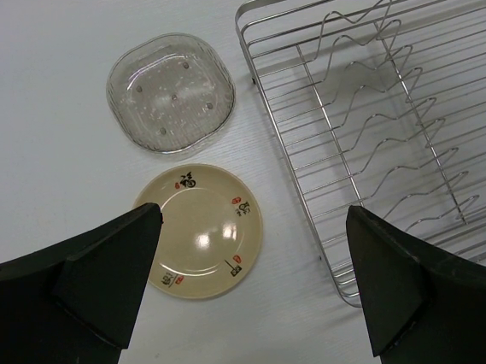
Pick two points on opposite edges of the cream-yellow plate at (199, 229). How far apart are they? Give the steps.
Physical size ≈ 15.3 cm
Opposite edges: (190, 164), (213, 297)
Size in the image = sqrt((213 - 190)^2 + (297 - 164)^2) = 135 px
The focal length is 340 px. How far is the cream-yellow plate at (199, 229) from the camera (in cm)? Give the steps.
Depth = focal length * physical size / size in the image = 340 * 15.3 / 135 = 38.5 cm
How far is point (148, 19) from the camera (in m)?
0.433
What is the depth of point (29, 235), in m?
0.381
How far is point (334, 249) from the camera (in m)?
0.402
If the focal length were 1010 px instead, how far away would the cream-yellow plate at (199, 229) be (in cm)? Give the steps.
Depth = focal length * physical size / size in the image = 1010 * 15.3 / 135 = 114.5 cm
